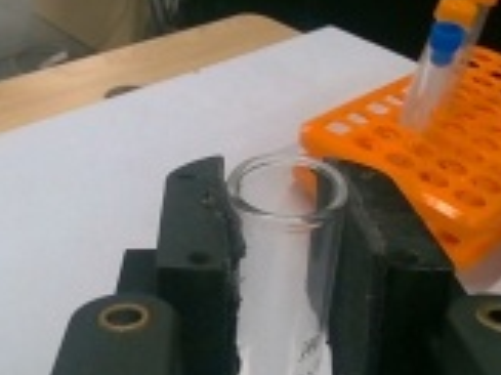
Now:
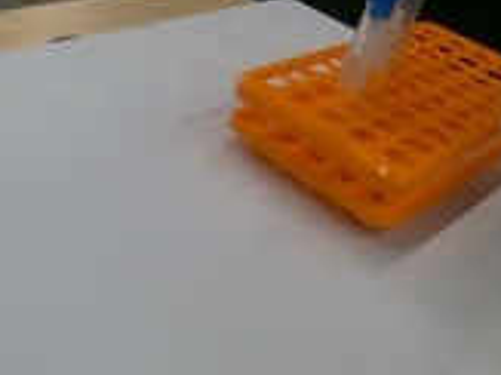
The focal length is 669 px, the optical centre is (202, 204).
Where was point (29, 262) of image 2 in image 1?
hidden
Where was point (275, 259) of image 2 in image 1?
hidden
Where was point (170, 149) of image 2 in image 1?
hidden
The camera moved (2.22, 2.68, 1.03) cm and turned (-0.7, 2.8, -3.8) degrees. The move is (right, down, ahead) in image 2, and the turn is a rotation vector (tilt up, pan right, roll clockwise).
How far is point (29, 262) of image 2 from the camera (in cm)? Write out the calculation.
Same point in image 1: hidden, so can't triangulate
Estimated depth ≈ 30.8 cm
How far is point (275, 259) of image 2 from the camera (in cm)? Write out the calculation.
Same point in image 1: hidden, so can't triangulate
Estimated depth ≈ 34.4 cm
